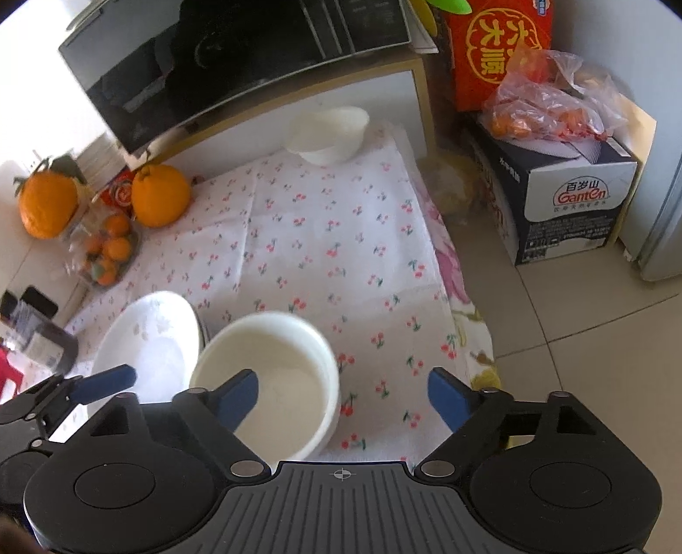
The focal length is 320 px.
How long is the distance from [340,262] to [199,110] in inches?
12.02

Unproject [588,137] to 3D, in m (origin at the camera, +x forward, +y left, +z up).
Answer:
(0.394, -0.414, 0.243)

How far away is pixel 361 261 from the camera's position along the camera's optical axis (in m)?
0.30

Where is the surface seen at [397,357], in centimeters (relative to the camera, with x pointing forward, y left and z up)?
(23.5, -4.2, -6.0)

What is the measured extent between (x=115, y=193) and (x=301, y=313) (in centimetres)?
41.0

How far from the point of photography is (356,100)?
0.44 metres

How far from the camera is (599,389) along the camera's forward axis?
15.85 inches

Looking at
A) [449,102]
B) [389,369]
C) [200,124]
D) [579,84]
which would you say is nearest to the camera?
[389,369]

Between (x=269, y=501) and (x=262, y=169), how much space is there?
1.547ft

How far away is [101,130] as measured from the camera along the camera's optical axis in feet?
1.32

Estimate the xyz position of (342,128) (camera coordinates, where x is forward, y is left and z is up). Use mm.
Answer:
(421, -1, 207)

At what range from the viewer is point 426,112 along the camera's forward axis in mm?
459

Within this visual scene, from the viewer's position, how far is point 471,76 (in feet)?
1.60

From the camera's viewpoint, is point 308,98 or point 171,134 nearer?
point 308,98

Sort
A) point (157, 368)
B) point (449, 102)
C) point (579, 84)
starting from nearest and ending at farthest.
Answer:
point (157, 368) < point (579, 84) < point (449, 102)

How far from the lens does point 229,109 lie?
1.500 ft

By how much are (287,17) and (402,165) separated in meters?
0.24

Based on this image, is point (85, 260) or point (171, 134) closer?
point (85, 260)

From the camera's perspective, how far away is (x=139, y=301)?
299mm

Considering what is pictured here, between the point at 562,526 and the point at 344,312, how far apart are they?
0.805ft

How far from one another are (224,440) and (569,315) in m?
0.63

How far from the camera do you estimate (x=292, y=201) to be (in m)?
0.39

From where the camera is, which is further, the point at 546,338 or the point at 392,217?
the point at 546,338
